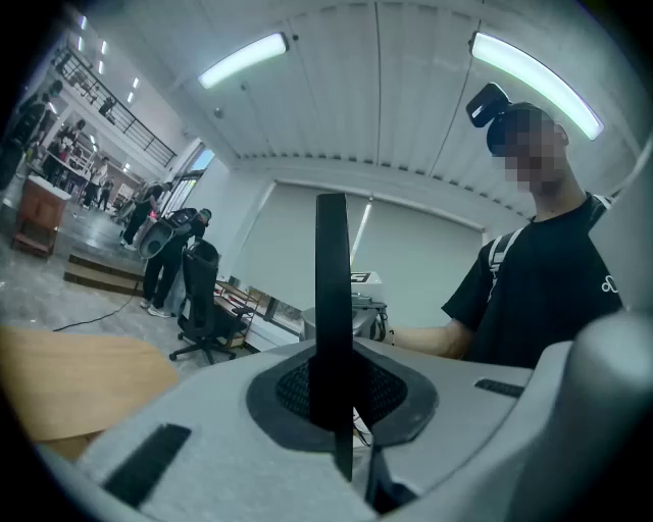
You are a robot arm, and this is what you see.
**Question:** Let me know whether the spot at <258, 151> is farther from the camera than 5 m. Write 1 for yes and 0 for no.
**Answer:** 0

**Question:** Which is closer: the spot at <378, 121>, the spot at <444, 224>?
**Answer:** The spot at <378, 121>.

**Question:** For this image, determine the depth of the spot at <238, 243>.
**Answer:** 2.36 m.

